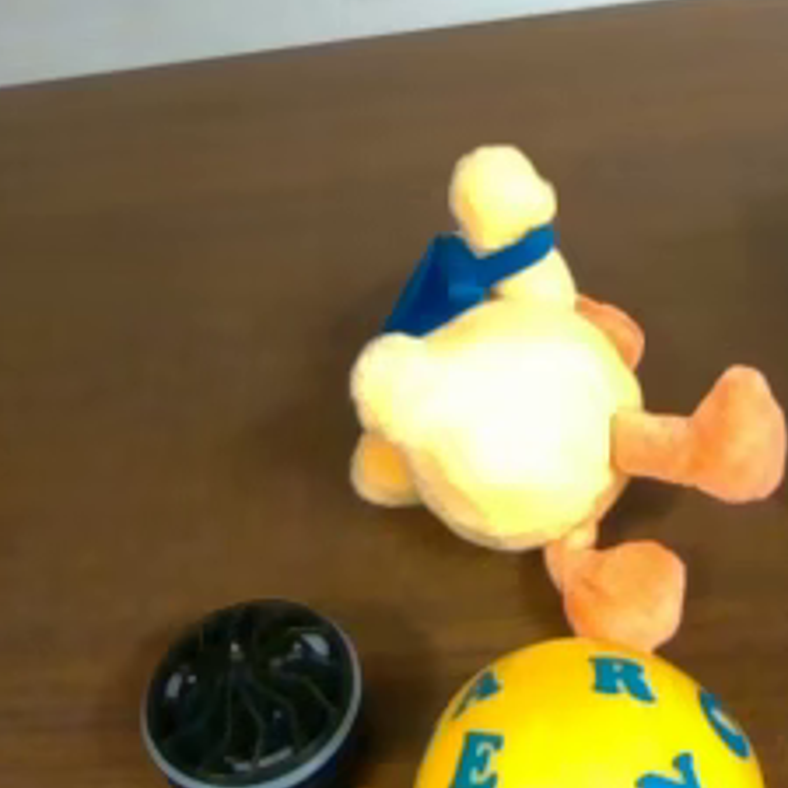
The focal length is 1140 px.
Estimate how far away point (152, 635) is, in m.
0.311
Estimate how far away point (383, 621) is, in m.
0.303
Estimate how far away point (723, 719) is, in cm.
22.5
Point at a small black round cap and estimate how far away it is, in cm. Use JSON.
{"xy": [253, 726], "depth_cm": 25.7}
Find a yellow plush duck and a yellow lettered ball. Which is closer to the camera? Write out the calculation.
Yellow plush duck: pixel (513, 436), depth ≈ 28.5 cm
Yellow lettered ball: pixel (590, 782), depth ≈ 20.6 cm
Compare the depths: 20.6 < 28.5
Closer to the camera: yellow lettered ball
